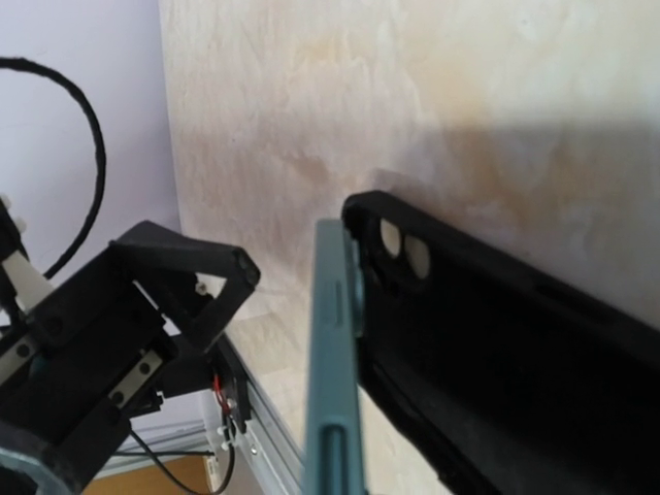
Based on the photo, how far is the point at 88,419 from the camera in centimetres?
20.0

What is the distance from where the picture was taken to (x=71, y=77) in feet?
1.956

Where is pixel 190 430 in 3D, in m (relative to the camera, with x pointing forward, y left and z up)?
(0.791, 0.213, -0.288)

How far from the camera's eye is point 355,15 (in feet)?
0.572

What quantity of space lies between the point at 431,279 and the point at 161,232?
4.99 inches

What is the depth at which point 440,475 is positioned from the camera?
15.2cm

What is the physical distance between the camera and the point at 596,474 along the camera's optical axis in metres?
0.102

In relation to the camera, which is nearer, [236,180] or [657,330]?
[657,330]

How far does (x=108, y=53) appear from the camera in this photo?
606mm

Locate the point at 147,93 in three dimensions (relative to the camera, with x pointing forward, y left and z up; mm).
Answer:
(638, 226, 197)

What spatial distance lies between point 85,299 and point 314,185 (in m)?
0.113

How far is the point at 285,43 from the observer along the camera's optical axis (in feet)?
0.778

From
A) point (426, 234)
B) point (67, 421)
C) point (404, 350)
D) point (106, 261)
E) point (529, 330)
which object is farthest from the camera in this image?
point (106, 261)

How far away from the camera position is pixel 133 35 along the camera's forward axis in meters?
0.612

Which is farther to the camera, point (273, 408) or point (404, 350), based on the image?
point (273, 408)

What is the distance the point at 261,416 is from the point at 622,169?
0.375 m

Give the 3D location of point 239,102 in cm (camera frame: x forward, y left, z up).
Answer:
(32.0, 5.3, 9.1)

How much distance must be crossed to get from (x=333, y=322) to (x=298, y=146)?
0.542 feet

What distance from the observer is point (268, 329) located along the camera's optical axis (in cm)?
34.7

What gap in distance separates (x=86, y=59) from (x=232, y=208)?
1.221ft

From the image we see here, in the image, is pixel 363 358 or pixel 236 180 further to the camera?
pixel 236 180

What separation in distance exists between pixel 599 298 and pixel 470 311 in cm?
4.0

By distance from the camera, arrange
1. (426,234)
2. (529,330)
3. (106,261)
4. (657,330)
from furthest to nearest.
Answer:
(106,261)
(426,234)
(529,330)
(657,330)
